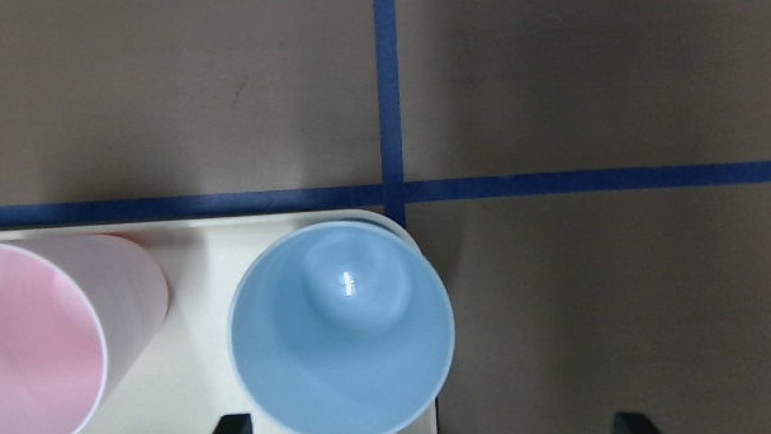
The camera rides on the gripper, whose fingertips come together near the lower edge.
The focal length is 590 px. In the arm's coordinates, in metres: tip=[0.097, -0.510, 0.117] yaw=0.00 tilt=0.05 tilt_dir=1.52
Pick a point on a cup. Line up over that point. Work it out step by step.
Cup: at (341, 344)
Spot straight below the gripper: (427, 363)
Error right in the picture: about -0.037 m
Error up in the picture: about -0.008 m (measured parallel to the ground, though from here the point appears above the landing spot)
Picture right, in the arm's axes = (cos(yaw), sin(yaw)) = (cos(0.00), sin(0.00)) = (1.000, 0.000)
Picture up, in the arm's axes = (-sin(yaw), cos(yaw)) = (0.000, 1.000)
Move = error right * picture right + error up * picture up = -0.037 * (1.000, 0.000) + (-0.008) * (0.000, 1.000) = (-0.037, -0.008) m
Goal = tip + move = (0.097, -0.510) + (-0.037, -0.008) = (0.060, -0.518) m
Distance to move = sqrt((-0.037)^2 + (-0.008)^2) = 0.038 m
Lined up before the move (within 0.02 m)? 0.038 >= 0.02, so no
